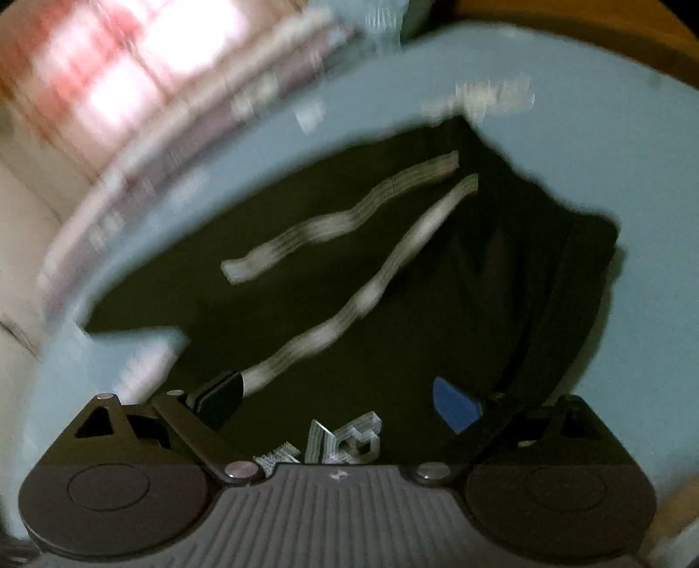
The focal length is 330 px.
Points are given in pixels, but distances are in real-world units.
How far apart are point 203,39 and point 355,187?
2383mm

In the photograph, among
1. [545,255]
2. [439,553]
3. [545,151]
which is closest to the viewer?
[439,553]

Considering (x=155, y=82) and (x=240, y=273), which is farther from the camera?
(x=155, y=82)

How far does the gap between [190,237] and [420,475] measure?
555 mm

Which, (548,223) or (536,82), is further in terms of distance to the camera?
(536,82)

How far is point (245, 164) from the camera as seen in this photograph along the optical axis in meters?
0.608

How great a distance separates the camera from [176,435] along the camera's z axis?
67mm

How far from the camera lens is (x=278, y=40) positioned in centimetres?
73.5

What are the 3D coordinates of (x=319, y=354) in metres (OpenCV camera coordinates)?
(-0.016, 0.040, 0.229)

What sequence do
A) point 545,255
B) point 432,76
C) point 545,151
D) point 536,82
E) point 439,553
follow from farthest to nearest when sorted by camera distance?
point 432,76 → point 536,82 → point 545,151 → point 545,255 → point 439,553

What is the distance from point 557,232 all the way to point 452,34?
0.743 m

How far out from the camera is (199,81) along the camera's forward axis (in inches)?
71.14

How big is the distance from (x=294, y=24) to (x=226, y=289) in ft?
3.050

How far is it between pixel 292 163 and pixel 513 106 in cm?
33.0

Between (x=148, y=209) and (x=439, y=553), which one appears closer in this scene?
(x=439, y=553)

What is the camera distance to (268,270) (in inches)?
12.29

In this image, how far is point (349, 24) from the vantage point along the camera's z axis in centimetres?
70.1

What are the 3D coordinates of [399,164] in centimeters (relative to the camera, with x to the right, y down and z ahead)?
(5.4, -12.7, 28.5)

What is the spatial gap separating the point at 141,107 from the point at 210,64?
0.605 metres

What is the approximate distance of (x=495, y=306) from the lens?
0.175m

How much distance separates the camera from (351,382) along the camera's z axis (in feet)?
0.670

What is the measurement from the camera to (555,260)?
0.516ft

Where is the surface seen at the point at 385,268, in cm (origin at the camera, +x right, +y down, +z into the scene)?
(3.1, -2.2, 22.7)
